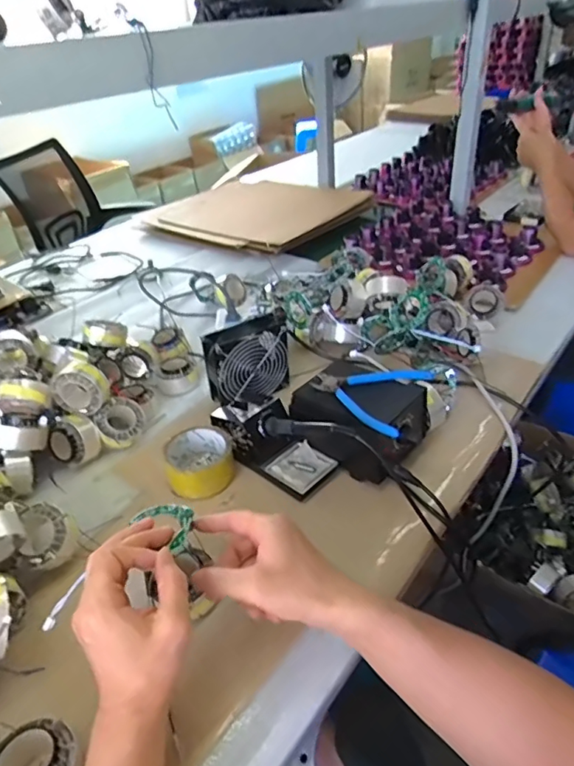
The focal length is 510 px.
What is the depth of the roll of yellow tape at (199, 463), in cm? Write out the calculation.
Edge pixels: (199, 427), (199, 500)
Actual span across the view ~ 9.3 cm
Span in pixels = 500 - 427 = 73 px
Depth = focal length * actual span / span in pixels = 510 * 9.3 / 73 = 65.0 cm
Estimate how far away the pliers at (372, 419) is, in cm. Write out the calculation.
Edge pixels: (317, 380), (434, 380)
Actual span across the view ~ 14.5 cm
Span in pixels = 434 - 317 = 117 px
Depth = focal length * actual span / span in pixels = 510 * 14.5 / 117 = 63.2 cm
